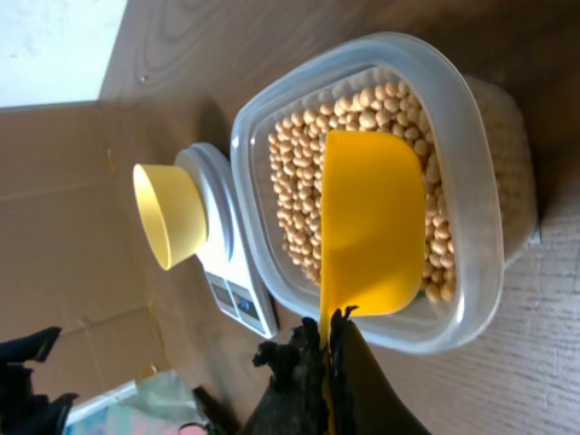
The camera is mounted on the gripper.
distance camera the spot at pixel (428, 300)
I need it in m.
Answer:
It's 0.158 m away.
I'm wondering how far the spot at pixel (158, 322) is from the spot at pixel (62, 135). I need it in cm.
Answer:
Looks like 58.2 cm.
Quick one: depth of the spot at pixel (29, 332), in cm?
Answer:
Depth: 105.4 cm.
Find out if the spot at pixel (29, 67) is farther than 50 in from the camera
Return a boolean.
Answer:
False
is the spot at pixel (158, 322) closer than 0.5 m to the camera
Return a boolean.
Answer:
False
